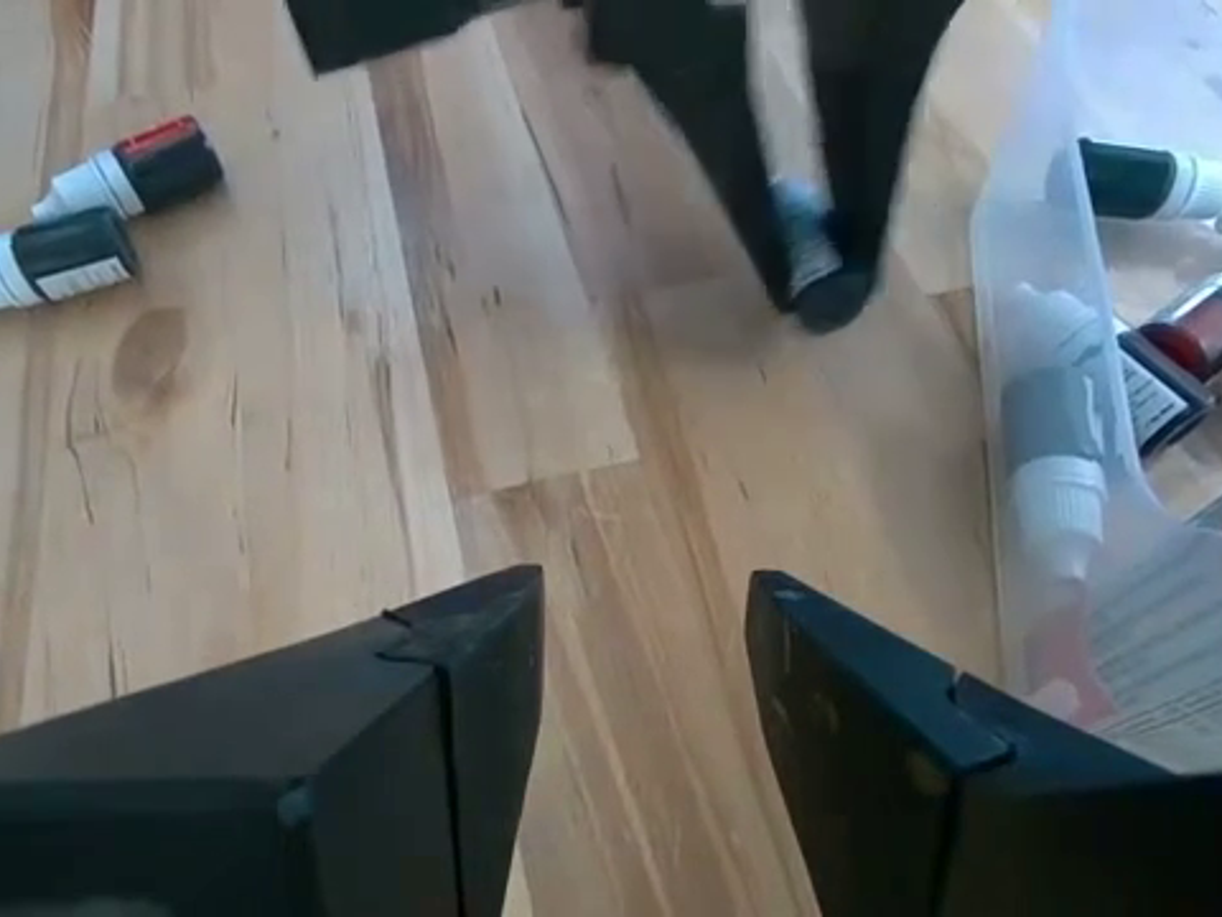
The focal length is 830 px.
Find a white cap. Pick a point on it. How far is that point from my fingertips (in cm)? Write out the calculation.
Where the fingertips would meet: at (661, 604), depth ≈ 10.9 cm
White cap: at (1057, 485), depth ≈ 16.3 cm
Forward = object depth − fingertip depth = 16.3 − 10.9 = 5.4 cm
Right of the fingertips ≈ 8.4 cm
Down from the fingertips ≈ -1.4 cm
Straight-line distance = √(forward² + right² + down²) = √(5.4² + 8.4² + (-1.4)²) = 10.1 cm
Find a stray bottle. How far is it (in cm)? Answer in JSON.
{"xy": [1220, 314], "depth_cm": 18.7}
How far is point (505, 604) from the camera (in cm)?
8.9
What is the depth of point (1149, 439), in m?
0.18
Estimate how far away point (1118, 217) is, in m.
0.22
